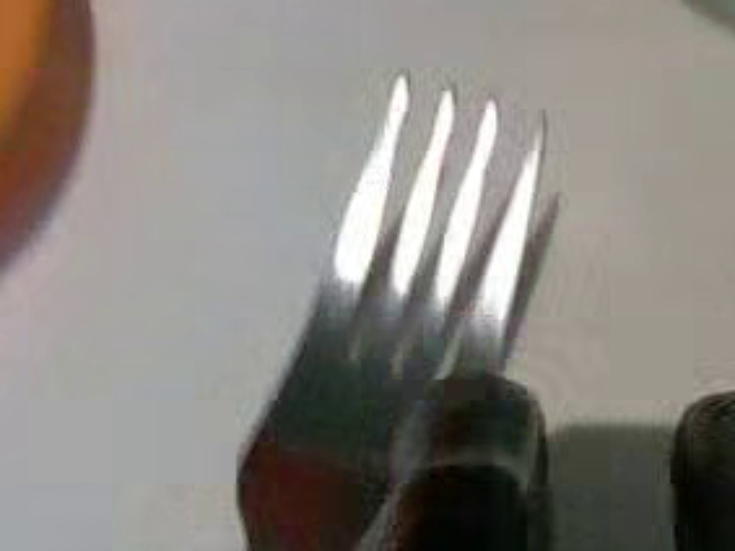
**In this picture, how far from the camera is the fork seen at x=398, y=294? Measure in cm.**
Depth: 14.3 centimetres.

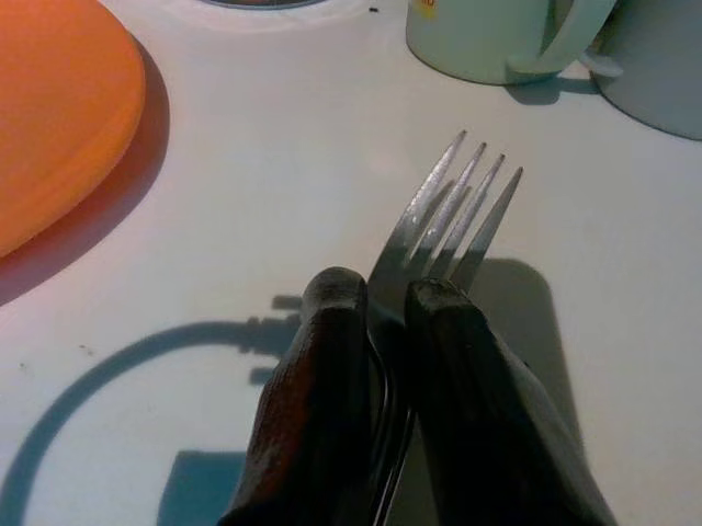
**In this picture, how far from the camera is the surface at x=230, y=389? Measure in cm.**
Depth: 10.3 centimetres.

